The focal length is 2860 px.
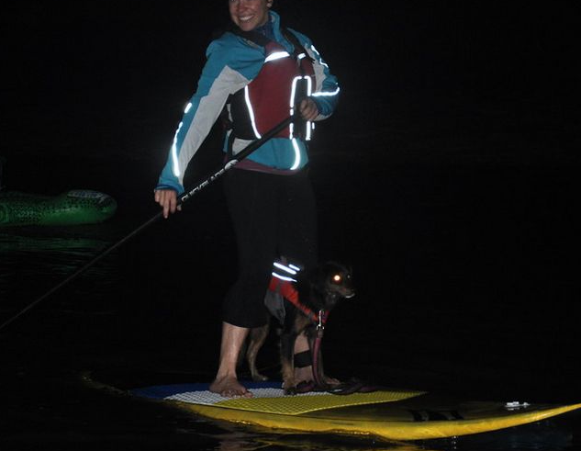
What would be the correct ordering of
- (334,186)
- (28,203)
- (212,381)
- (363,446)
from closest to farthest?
(363,446), (212,381), (28,203), (334,186)

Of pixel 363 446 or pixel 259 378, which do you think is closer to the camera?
pixel 363 446

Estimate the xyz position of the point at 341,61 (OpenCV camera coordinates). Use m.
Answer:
(1.18, -3.78, 65.86)

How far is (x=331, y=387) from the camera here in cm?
1361

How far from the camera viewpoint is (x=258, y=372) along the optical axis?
14884 mm

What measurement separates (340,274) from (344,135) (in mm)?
35313

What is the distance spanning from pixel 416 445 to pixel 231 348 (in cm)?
164

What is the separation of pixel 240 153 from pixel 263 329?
144 cm

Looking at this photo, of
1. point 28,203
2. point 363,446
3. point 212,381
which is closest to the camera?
point 363,446

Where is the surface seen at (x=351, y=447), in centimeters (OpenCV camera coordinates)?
(26, 93, 1200)

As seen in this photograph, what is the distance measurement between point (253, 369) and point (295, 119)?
210 centimetres

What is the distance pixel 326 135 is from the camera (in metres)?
48.6

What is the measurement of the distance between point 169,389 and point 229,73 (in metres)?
1.88

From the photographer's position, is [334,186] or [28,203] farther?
[334,186]

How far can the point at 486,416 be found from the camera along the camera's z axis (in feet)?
40.5

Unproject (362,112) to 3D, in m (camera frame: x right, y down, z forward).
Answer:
(1.32, -2.09, 52.84)

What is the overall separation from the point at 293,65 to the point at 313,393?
1639mm

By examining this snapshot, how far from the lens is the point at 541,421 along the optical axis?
12927 mm

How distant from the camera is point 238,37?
501 inches

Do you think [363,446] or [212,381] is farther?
[212,381]

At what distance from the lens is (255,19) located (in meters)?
12.8

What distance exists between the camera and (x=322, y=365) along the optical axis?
1451 cm

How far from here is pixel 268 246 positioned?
13.2m
